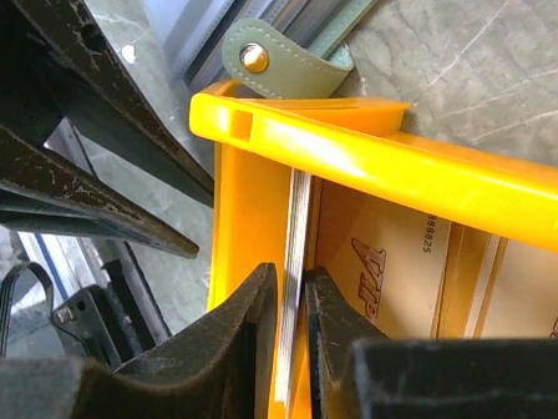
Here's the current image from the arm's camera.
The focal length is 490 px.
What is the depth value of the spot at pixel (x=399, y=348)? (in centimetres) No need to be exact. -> 3cm.
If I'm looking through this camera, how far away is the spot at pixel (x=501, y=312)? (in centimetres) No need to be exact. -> 15cm.
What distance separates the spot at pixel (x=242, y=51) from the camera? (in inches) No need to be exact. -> 6in.
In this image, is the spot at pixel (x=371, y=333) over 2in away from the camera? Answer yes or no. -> Yes.
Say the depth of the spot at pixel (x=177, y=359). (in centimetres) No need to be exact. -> 8cm.
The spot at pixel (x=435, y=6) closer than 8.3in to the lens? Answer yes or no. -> Yes.
